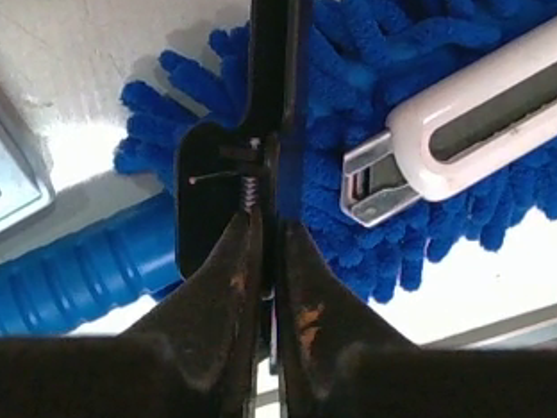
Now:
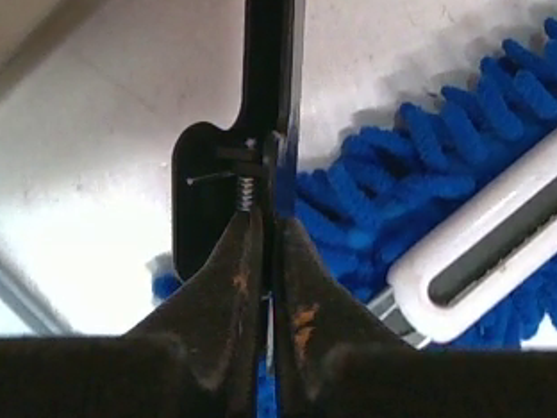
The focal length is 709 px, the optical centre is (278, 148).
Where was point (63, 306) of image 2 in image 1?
[22, 97]
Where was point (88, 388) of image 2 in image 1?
on the gripper
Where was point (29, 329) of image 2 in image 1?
out of view
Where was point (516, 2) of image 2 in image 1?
out of view
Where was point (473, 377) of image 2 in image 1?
on the gripper
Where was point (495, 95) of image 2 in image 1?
out of view
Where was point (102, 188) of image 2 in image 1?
out of view
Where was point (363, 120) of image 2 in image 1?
out of view
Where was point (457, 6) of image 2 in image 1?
out of view
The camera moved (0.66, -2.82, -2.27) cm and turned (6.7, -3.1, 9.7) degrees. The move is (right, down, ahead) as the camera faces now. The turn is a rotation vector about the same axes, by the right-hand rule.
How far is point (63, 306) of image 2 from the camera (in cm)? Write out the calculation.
Match in image 1: (22, 97)
Lens distortion: small
Without the rotation = (22, 97) rotated by (-6.7, 3.1, -9.7) degrees = (66, 220)
Shift in y = 220 − 306 = -86 px
Pixels from centre = 220 − 148 = 72 px
Depth = (focal length × move down − pixels from centre × move ahead) / shift = (709 × (-2.82) − 72 × (-2.27)) / (-86) = (-1999.38 − (-163.44)) / (-86) = -1835.94 / (-86) = 21.3 cm
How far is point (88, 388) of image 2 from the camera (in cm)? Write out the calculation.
Match in image 1: it moves with the camera, so can't triangulate
Estimated depth ≈ 4.2 cm
